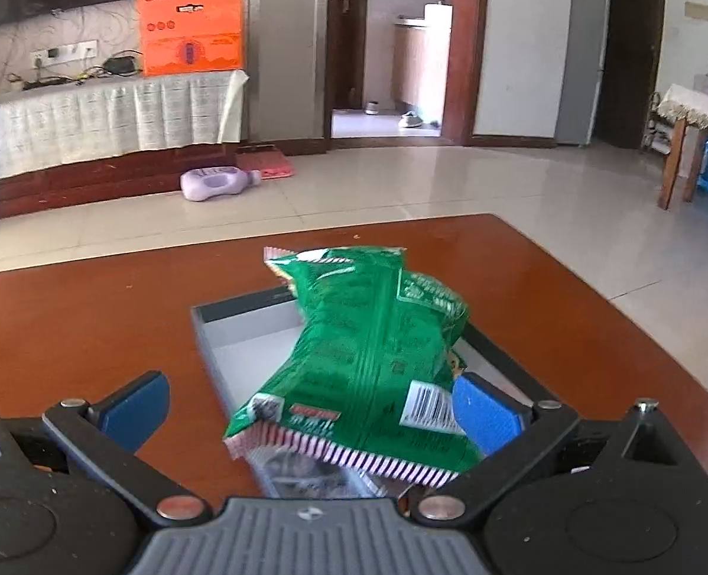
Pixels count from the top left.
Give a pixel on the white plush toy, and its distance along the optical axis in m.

I can't find the white plush toy in this picture.

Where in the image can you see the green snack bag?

<367, 352>

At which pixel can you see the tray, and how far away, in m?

<243, 311>, 0.31 m

